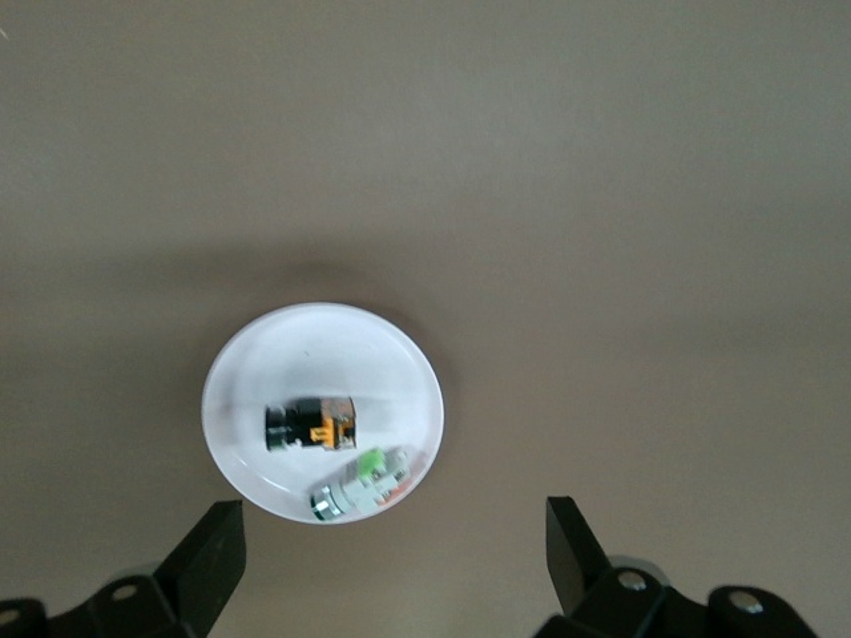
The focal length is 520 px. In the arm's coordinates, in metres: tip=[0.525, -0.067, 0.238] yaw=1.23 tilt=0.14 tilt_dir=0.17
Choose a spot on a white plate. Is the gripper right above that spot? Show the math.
White plate: at (309, 348)
Going straight down, the gripper lands at: (389, 327)
Error right in the image ~ -0.063 m
Error up in the image ~ -0.018 m
Image right, in the arm's axes = (cos(yaw), sin(yaw)) = (cos(1.23), sin(1.23)) = (0.334, 0.942)
Image up, in the arm's axes = (-sin(yaw), cos(yaw)) = (-0.942, 0.334)
Move = error right * image right + error up * image up = -0.063 * (0.334, 0.942) + (-0.018) * (-0.942, 0.334) = (-0.004, -0.065) m
Goal = tip + move = (0.525, -0.067) + (-0.004, -0.065) = (0.521, -0.132) m
Distance to move = sqrt((-0.004)**2 + (-0.065)**2) = 0.065 m
Lined up (within 0.02 m)? 0.065 >= 0.02, so no
